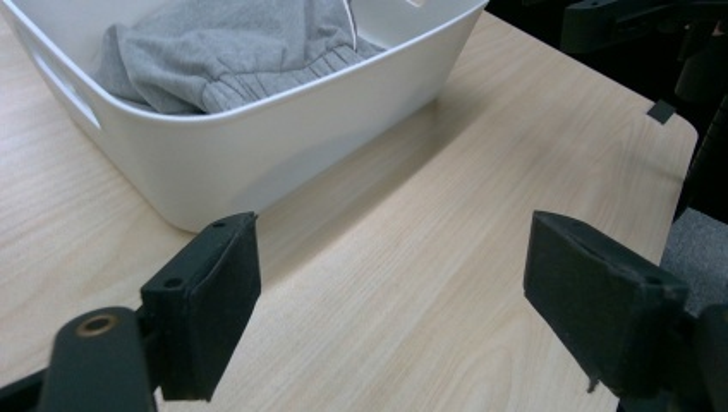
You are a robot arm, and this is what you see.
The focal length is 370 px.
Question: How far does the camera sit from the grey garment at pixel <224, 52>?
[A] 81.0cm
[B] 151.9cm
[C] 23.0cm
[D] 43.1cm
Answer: C

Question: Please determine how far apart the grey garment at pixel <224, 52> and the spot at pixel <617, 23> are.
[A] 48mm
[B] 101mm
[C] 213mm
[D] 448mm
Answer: C

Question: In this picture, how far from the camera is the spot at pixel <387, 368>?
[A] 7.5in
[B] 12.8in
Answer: A

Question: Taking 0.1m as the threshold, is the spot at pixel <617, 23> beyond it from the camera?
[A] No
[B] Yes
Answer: B

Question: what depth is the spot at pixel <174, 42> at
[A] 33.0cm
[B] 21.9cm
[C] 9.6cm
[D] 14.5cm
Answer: B

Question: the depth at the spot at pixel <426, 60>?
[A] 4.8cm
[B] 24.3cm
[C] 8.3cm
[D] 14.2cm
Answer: B

